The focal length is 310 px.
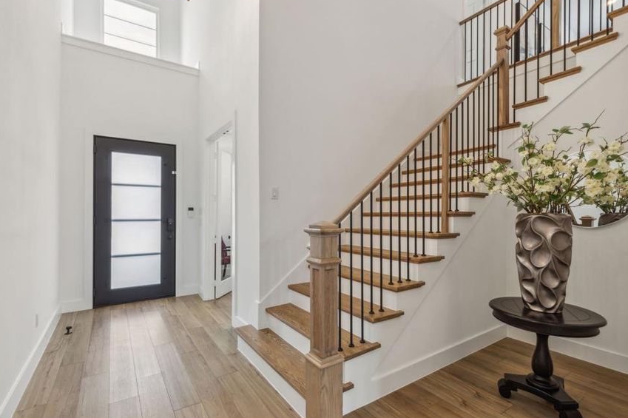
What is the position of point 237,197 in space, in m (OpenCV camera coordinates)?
(-0.77, -0.11, 3.11)

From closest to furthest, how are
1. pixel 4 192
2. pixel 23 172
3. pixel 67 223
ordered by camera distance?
pixel 4 192 → pixel 23 172 → pixel 67 223

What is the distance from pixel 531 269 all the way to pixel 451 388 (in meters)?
1.00

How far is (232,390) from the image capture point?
7.10ft

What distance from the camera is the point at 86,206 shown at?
12.8 ft

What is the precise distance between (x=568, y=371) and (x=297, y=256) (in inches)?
93.2

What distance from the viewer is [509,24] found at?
4850mm

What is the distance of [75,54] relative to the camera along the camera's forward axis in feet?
12.8

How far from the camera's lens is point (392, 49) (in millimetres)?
3758

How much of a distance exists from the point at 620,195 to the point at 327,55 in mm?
2735

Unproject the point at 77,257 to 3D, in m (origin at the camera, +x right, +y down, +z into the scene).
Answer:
(-2.95, 0.61, 3.84)

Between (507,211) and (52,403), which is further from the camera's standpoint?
(507,211)

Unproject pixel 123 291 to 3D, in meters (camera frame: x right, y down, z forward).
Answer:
(-2.52, 1.10, 4.07)

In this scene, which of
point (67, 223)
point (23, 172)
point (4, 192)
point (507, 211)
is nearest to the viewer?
point (4, 192)

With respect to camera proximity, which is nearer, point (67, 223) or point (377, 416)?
point (377, 416)

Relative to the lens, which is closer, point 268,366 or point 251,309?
point 268,366

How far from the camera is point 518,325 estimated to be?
74.1 inches

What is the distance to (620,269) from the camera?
96.5 inches

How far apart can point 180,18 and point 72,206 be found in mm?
3990

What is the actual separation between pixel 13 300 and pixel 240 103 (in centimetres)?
236

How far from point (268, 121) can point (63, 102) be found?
291 cm

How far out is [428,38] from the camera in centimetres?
417

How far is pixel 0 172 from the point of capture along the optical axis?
6.01 feet
